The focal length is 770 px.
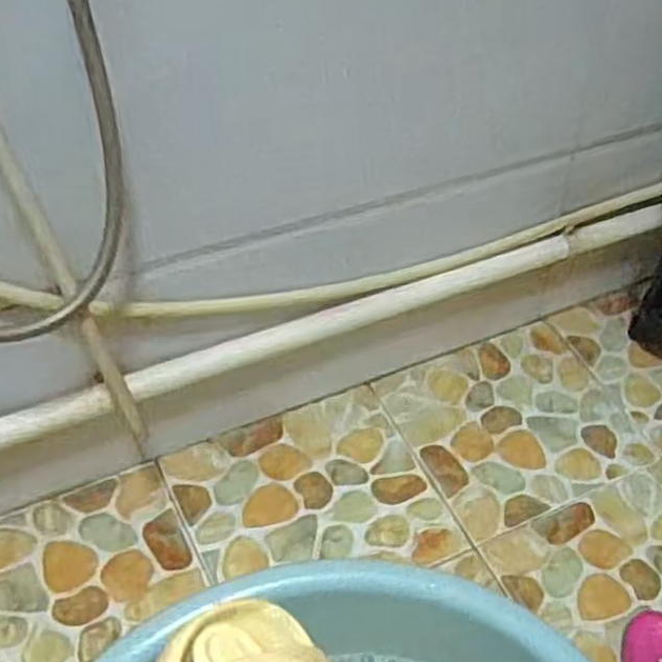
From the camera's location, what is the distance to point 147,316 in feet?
2.876

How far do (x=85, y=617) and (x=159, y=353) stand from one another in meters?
0.310

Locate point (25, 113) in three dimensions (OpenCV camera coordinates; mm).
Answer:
(-219, -150, 683)

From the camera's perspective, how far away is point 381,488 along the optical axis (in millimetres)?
980

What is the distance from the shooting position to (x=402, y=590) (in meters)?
0.558

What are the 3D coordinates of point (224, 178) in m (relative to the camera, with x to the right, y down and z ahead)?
(-0.098, -0.140, 0.865)

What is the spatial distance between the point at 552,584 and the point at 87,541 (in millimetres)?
563

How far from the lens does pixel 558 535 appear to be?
909 mm

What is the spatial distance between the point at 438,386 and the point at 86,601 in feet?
1.714

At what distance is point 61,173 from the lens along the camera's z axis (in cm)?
71.2

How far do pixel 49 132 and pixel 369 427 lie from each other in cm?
52.2

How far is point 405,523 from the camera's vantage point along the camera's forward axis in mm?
938

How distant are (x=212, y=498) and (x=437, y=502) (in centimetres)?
28.3

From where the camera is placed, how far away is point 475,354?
1.123 meters

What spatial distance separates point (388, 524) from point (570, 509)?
235mm

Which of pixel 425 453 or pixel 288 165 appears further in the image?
pixel 425 453

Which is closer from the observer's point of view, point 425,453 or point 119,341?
point 119,341

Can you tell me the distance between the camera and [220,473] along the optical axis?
1.010m

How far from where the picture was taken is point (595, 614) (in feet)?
2.728

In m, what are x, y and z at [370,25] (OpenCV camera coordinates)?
(0.049, -0.286, 0.850)
